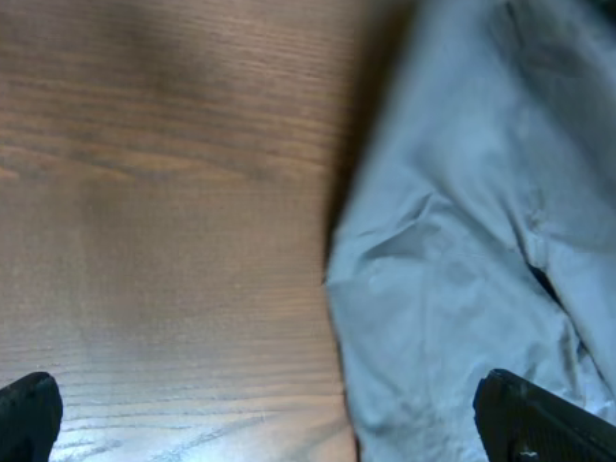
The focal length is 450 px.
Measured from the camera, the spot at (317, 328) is 0.357 metres away.
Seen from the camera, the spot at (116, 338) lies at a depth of 0.297 metres.
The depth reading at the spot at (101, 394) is 0.289 metres.
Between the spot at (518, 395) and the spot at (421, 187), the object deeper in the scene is the spot at (421, 187).
